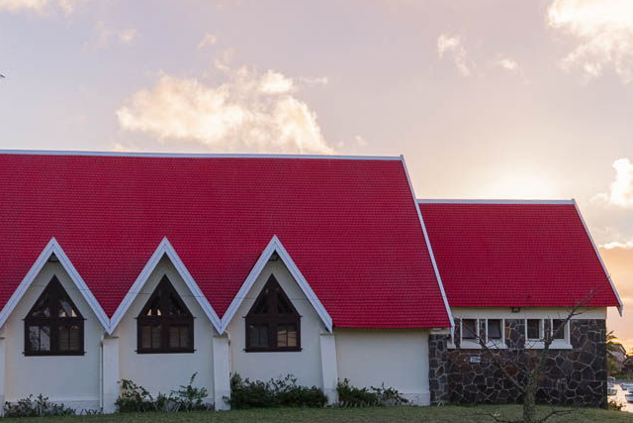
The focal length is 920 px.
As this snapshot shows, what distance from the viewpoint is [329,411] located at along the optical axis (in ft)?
82.6

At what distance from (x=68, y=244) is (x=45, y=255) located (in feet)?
7.89

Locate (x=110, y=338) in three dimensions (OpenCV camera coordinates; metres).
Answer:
(-6.00, 3.68, 26.43)

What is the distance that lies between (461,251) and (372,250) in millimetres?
3651

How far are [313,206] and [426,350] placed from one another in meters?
6.28

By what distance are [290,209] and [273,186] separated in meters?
1.28

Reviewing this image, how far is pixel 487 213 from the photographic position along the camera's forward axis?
3371 centimetres

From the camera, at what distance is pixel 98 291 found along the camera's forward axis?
1078 inches

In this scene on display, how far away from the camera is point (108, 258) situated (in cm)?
2836

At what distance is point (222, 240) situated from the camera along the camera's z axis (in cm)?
2963

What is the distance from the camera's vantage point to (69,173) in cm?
3092

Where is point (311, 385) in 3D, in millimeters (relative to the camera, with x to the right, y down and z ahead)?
(-166, 5250, 27617)

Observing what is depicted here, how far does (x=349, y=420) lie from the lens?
22761 millimetres

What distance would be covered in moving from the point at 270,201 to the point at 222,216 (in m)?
1.87

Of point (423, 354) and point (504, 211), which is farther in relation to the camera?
point (504, 211)

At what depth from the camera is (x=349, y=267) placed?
1169 inches

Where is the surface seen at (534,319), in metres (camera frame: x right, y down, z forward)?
(7.22, 3.57, 30.63)

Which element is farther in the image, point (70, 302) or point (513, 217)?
point (513, 217)

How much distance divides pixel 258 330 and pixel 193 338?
2.05 m

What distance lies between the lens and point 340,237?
100ft

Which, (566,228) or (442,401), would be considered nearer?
(442,401)
